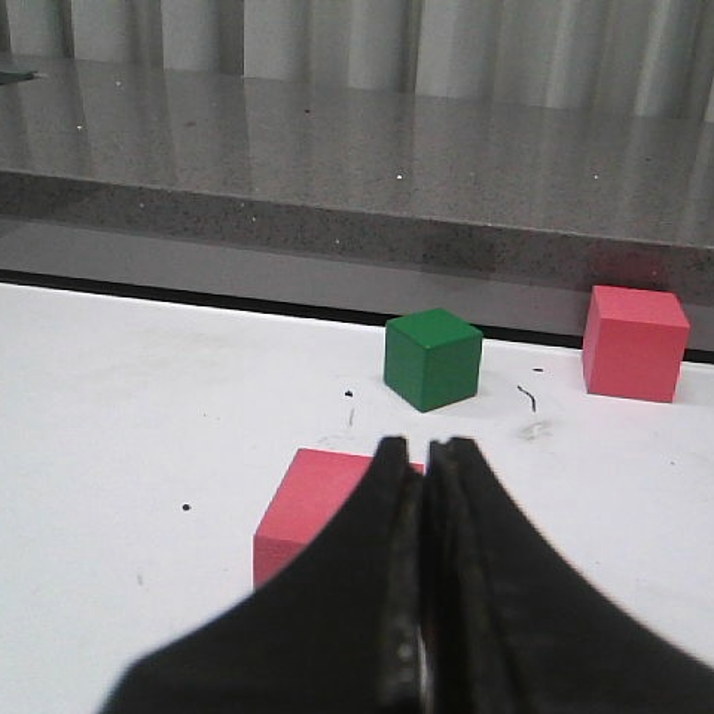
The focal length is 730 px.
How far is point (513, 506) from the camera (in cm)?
9.7
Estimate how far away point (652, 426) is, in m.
0.49
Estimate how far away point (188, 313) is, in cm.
59.1
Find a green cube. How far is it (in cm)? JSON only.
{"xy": [432, 348], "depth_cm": 46.4}
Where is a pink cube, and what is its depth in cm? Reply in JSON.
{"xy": [637, 327], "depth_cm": 49.5}
